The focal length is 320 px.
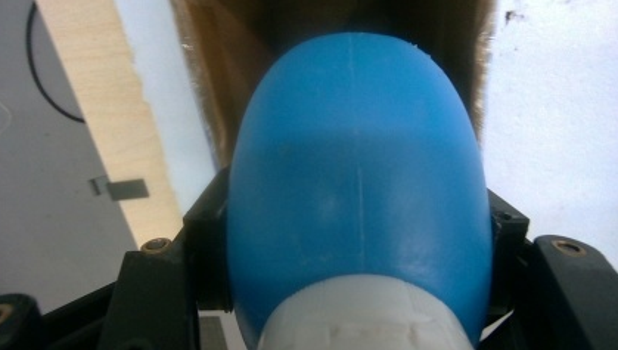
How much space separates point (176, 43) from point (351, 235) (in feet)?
0.873

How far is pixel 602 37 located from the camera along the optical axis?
237 mm

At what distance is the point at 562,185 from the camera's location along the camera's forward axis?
0.281 metres

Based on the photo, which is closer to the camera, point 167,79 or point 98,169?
point 167,79

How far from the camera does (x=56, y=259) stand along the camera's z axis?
116.9cm

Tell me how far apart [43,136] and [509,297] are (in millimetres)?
1281

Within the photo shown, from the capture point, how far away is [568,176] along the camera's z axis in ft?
0.910

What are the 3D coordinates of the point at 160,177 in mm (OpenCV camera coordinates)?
(-152, 3, 325)

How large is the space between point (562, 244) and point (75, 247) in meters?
1.422

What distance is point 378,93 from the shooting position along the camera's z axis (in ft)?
0.236

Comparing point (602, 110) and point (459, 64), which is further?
point (602, 110)

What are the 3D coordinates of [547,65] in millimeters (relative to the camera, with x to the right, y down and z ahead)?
(186, -85, 247)

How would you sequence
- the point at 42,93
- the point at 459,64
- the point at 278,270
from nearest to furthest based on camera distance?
the point at 278,270 < the point at 459,64 < the point at 42,93

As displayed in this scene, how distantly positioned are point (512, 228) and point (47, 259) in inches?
60.08

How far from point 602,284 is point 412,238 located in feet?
0.119

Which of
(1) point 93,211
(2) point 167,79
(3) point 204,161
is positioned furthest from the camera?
(1) point 93,211

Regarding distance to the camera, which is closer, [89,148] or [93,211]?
[89,148]

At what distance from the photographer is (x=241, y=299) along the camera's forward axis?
7.1 cm

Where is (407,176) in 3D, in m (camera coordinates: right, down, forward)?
(0.020, 0.000, 0.066)

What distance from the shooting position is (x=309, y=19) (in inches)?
9.61

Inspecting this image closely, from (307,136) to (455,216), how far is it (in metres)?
0.035

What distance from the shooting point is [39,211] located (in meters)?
1.099

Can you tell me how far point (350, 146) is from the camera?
68 millimetres
